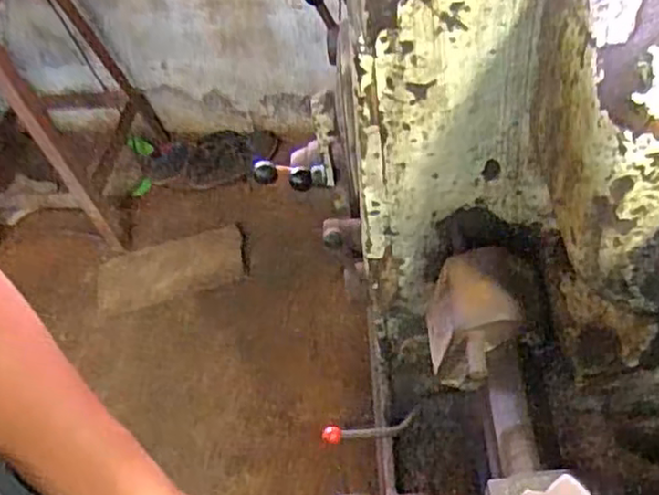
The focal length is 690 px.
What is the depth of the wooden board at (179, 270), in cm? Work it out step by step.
Opposite edges: (96, 291), (244, 249)
Physical size ≈ 40.4 cm
Size in the image = √((244 − 96)² + (291 − 249)²) = 154 px
Distance = focal length × physical size / size in the image = 690 × 40.4 / 154 = 181.0 cm
